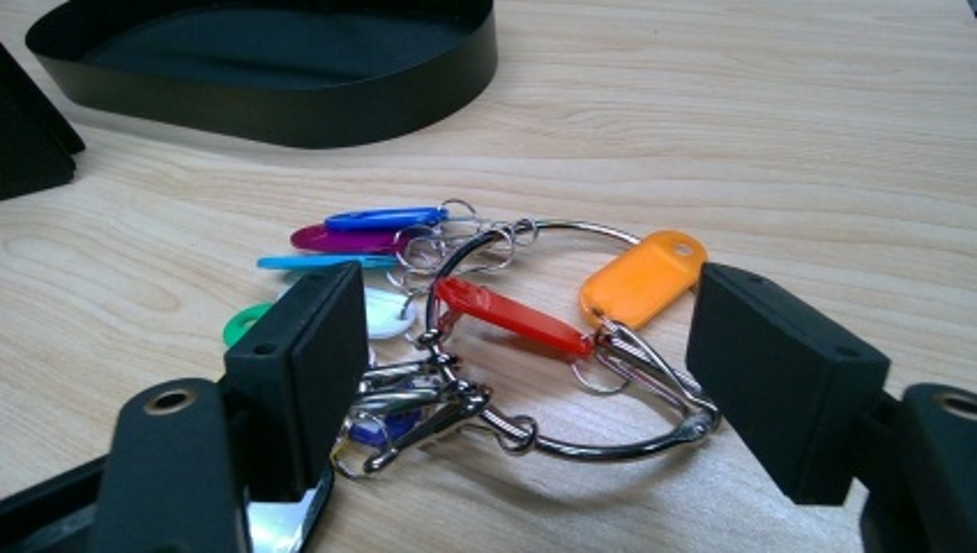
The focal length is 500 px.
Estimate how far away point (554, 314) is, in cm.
15.8
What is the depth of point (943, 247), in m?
0.162
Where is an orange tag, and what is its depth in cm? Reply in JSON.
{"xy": [639, 277], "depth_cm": 15.4}
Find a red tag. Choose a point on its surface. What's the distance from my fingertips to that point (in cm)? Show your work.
Where the fingertips would meet: pixel (527, 305), depth ≈ 11.2 cm
Red tag: pixel (508, 314), depth ≈ 13.5 cm
Ahead = object depth - fingertip depth = 13.5 - 11.2 = 2.3 cm
Right of the fingertips ≈ -0.3 cm
Down from the fingertips ≈ 0.4 cm
Straight-line distance = √(ahead² + right² + down²) = √(2.3² + (-0.3)² + 0.4²) = 2.4 cm
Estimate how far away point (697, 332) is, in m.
0.095
